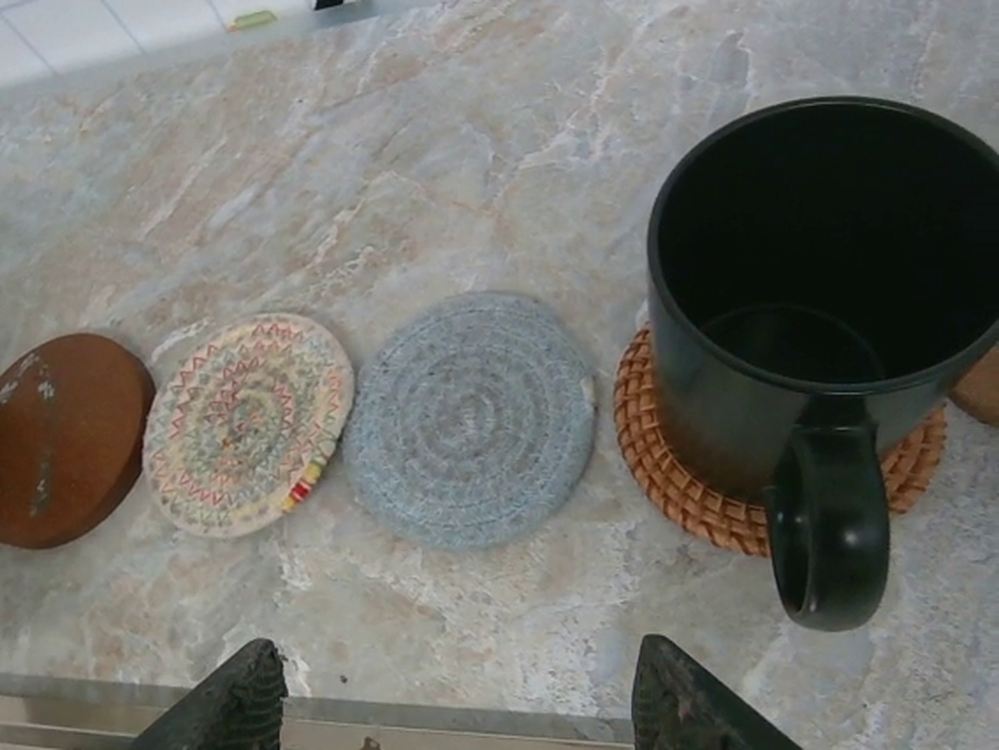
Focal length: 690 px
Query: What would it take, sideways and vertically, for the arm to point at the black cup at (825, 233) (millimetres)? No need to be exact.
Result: Right: 109 mm; up: 35 mm
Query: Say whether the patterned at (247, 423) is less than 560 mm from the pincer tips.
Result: Yes
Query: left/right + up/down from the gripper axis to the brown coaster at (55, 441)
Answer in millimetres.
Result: Left: 191 mm; down: 78 mm
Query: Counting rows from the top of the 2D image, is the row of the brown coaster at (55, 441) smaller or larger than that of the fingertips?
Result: Smaller
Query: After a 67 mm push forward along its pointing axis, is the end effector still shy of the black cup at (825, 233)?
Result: Yes
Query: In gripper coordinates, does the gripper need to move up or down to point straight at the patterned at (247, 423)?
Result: Down
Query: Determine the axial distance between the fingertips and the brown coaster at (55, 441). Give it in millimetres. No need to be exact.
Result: ~218 mm
